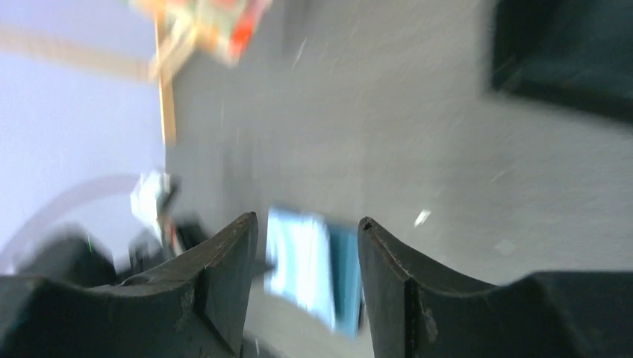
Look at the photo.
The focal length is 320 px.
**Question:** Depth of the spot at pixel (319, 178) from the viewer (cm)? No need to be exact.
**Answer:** 36 cm

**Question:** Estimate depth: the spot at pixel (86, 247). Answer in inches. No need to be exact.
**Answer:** 12 in

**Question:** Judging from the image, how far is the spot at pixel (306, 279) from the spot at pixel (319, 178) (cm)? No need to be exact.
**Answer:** 11 cm

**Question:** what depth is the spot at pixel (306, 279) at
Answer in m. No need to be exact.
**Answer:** 0.36 m

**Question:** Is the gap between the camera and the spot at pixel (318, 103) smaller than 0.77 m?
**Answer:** yes

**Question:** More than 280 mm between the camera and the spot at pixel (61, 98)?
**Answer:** yes

